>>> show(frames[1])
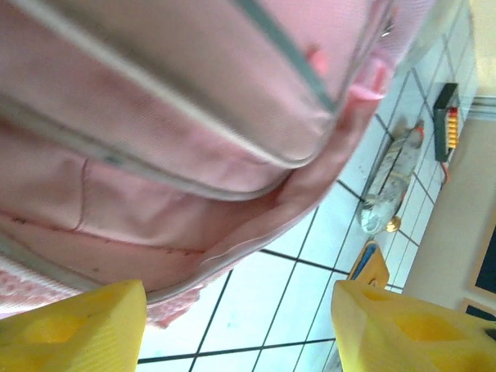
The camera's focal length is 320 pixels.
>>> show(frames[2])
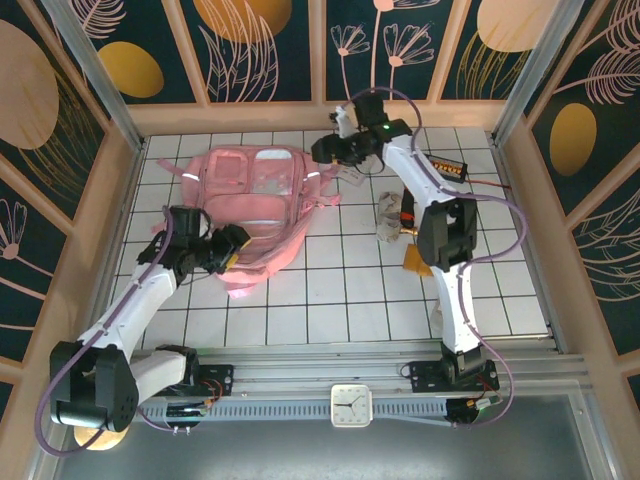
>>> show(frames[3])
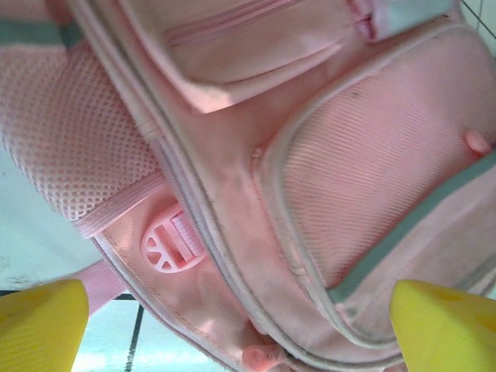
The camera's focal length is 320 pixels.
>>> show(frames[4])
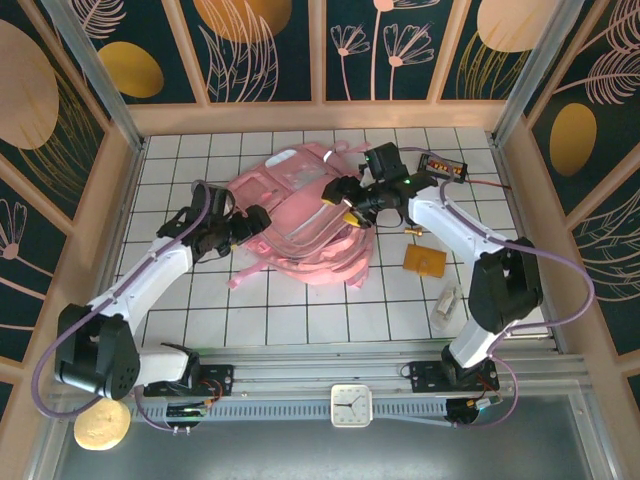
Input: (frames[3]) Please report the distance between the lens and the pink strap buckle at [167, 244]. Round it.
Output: ~17 cm
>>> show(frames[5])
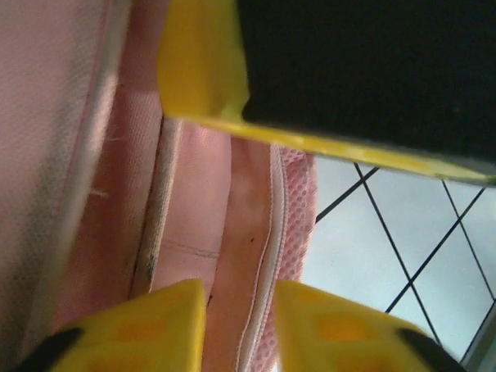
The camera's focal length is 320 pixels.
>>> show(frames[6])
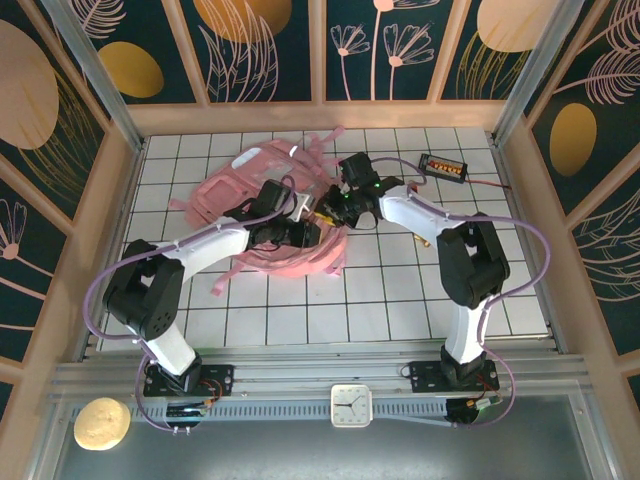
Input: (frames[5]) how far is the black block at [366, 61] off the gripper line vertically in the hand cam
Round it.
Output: up by 7 cm
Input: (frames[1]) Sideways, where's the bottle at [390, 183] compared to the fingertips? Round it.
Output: right by 20 cm
